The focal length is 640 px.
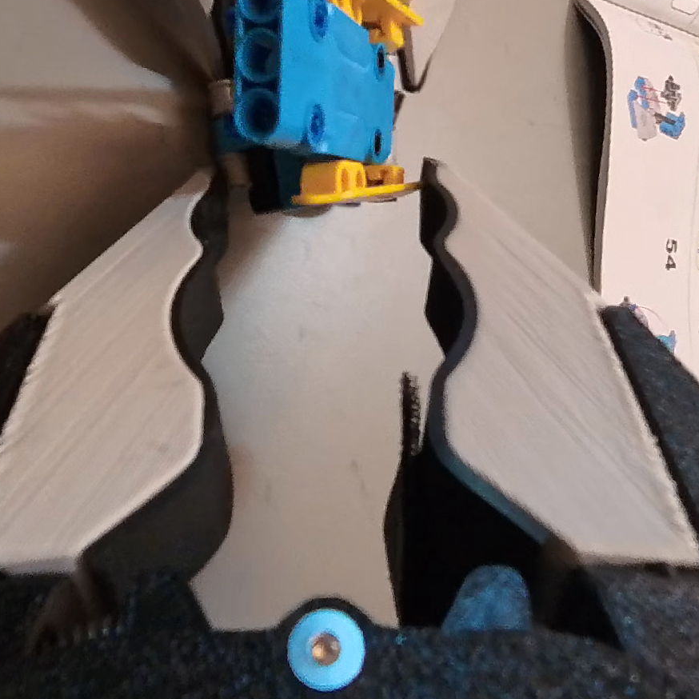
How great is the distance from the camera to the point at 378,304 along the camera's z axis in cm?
18.8

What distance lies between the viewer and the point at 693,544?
68 mm

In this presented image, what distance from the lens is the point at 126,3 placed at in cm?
14.3

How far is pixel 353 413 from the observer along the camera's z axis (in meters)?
0.184

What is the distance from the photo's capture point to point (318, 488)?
0.179m

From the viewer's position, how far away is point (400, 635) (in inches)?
2.27
